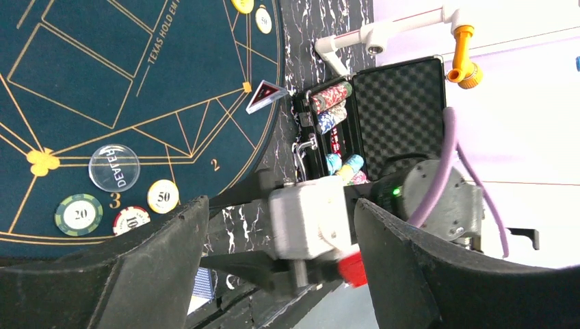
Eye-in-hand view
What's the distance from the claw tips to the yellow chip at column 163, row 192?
9.8 inches
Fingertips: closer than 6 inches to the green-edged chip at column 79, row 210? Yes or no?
no
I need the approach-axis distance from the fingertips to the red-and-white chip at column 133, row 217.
3.3 inches
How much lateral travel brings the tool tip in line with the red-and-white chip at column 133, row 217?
left by 6.5 inches
